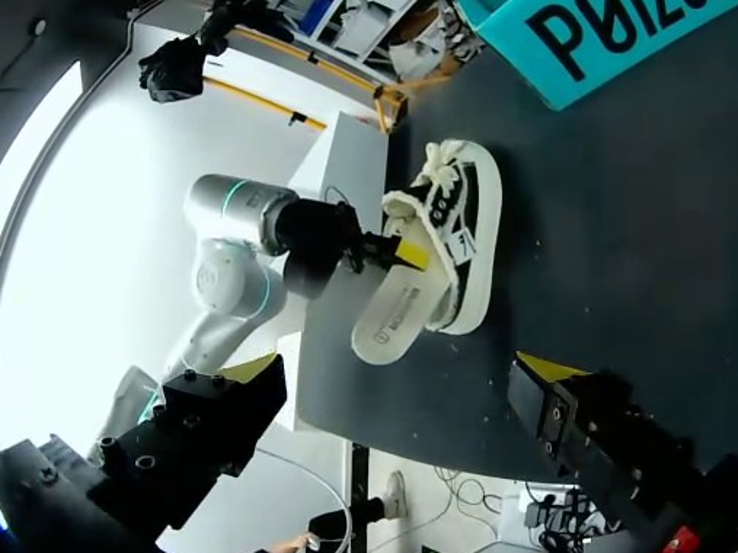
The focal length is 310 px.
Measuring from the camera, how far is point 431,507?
1.15m

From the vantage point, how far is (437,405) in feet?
1.18

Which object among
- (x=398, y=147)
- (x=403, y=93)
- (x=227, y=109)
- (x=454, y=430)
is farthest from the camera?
(x=403, y=93)

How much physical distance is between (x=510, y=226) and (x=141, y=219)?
1.80 meters

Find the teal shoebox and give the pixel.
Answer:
[631, 2]

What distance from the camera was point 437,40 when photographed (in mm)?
1693

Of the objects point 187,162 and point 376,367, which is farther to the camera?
point 187,162

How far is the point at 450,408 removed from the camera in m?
0.34

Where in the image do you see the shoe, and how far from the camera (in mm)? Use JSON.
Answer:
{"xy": [463, 220], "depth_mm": 328}

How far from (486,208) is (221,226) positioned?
35.3cm

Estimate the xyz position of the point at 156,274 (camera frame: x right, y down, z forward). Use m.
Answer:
(-1.147, 0.013, 1.368)

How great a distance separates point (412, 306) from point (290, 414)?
1.17 m

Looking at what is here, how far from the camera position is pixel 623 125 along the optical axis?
0.670ft

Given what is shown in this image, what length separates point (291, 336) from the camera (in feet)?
4.64

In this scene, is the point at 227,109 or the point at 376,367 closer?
the point at 376,367

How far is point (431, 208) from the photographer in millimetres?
315

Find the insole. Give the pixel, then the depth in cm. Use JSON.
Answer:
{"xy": [390, 320], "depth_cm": 32.0}

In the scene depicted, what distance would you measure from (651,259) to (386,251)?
0.899 ft

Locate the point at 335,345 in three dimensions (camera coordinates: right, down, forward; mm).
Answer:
(-74, 151, 658)

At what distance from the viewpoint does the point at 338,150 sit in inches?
23.52
